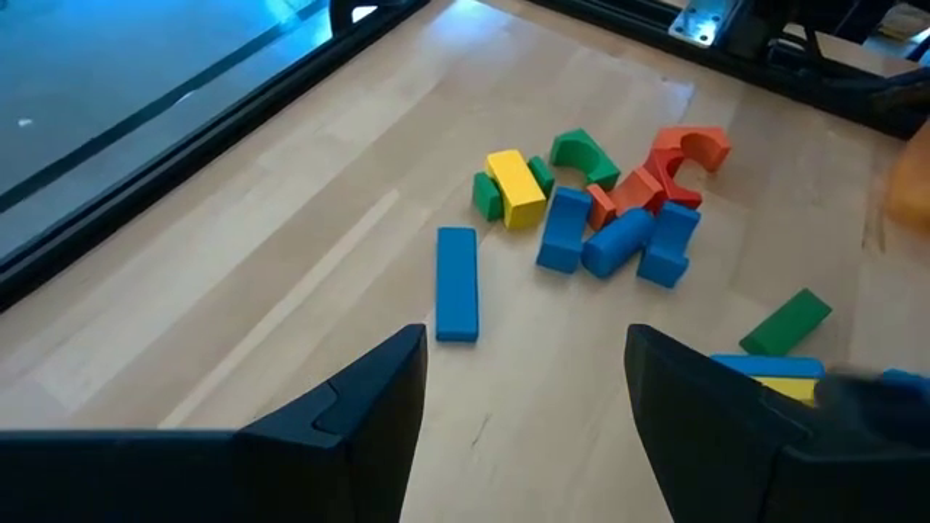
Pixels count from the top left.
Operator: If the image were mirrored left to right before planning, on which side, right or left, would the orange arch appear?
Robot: left
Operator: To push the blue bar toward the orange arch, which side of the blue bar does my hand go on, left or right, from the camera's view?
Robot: left
